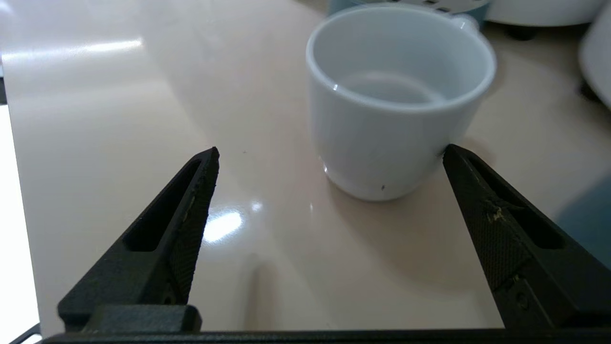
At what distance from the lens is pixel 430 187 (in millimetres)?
182

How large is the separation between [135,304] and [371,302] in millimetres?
110

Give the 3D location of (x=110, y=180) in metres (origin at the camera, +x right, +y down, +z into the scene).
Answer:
(-0.127, 0.005, 0.197)

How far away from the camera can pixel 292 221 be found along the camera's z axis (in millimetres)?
172

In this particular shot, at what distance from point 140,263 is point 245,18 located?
309mm

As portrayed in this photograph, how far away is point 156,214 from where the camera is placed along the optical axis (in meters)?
0.089

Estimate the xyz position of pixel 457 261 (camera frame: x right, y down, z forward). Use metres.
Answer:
(0.075, 0.045, 0.154)

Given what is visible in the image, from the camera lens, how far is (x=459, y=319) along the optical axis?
138 millimetres

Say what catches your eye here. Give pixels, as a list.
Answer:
- cup [399, 100]

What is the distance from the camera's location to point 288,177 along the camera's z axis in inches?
7.53

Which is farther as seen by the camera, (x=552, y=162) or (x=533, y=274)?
(x=552, y=162)

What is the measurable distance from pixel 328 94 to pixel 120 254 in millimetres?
90

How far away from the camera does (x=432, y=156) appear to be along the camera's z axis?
0.135 m

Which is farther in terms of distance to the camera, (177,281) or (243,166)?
(243,166)

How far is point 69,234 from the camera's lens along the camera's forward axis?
0.174 m

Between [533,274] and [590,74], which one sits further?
[590,74]

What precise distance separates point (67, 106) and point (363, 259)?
0.257 metres

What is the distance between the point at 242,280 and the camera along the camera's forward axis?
15.3cm
